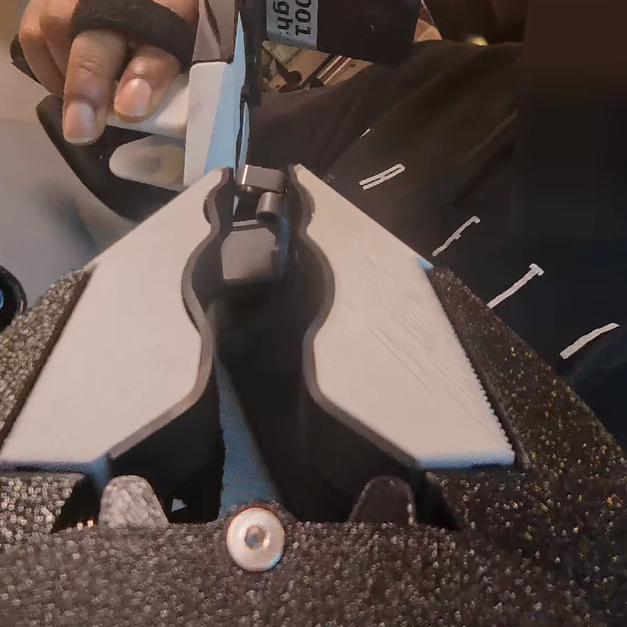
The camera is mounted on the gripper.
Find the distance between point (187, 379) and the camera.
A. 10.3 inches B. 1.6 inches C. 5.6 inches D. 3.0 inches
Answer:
D.
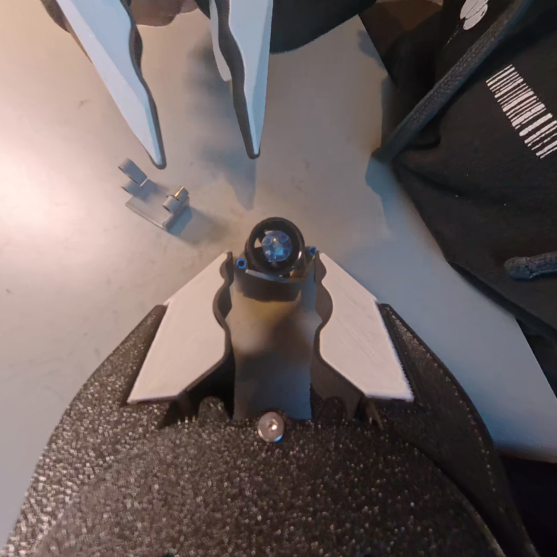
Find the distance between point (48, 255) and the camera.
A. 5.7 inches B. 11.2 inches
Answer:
A.
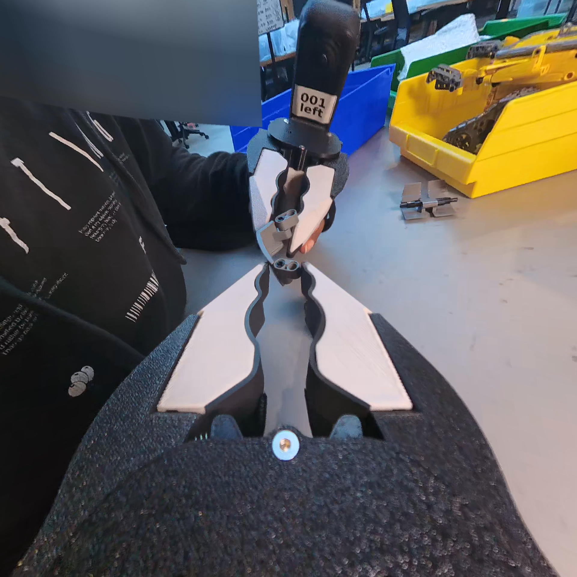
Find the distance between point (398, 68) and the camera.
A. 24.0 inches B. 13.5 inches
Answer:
A.
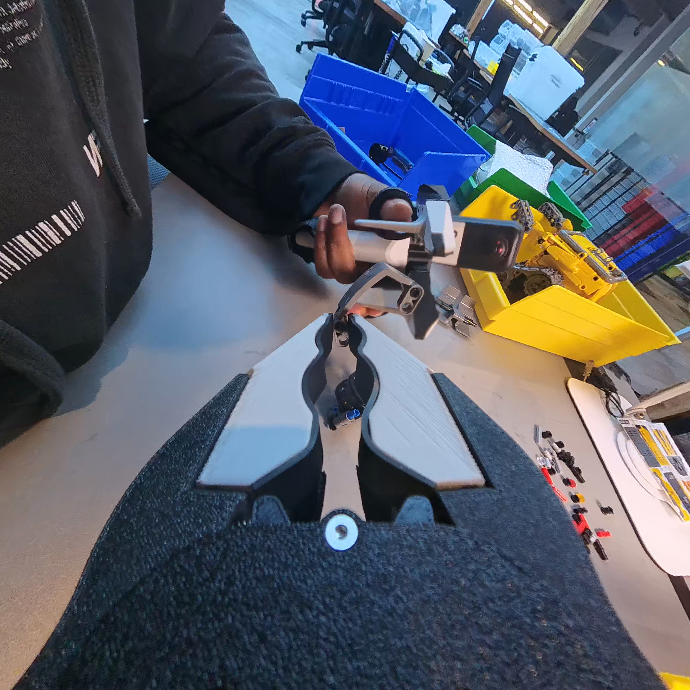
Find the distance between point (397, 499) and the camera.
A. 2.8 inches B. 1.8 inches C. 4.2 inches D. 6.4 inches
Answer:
A.
